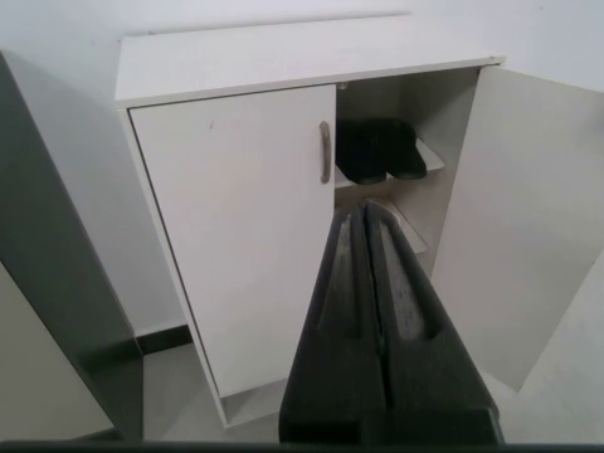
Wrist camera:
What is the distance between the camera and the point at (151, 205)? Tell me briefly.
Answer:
Maybe 47.6 cm.
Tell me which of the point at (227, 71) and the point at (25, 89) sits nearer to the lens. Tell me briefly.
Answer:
Closer: the point at (227, 71)
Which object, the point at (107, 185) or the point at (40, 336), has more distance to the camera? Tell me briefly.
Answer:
The point at (107, 185).
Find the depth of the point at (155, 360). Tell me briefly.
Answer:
92.2 cm.
